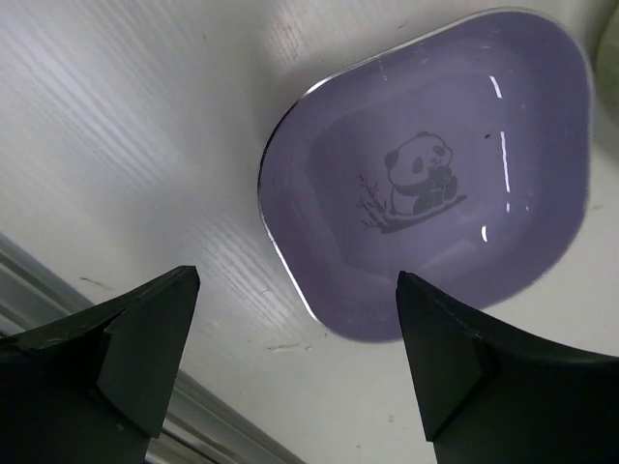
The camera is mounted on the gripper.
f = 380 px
Which is nearer to the camera, would you say: the spot at (225, 387) or the spot at (219, 206)? spot at (219, 206)
Can you estimate how far the spot at (219, 206) is from the spot at (434, 279) in mm? 129
Please tell me the depth of the spot at (434, 279) as seen from the camera. Answer in mm. 221
How much farther off is the spot at (445, 254) than the spot at (316, 314) in mm? 33
Give me the range from the camera to the spot at (435, 67). Answer in mm. 166
Find the real distance, not the image one, between the spot at (316, 314) and the spot at (435, 67). Answer in mm. 126
How far is the spot at (444, 63) from me, looking through this camera in mm? 165
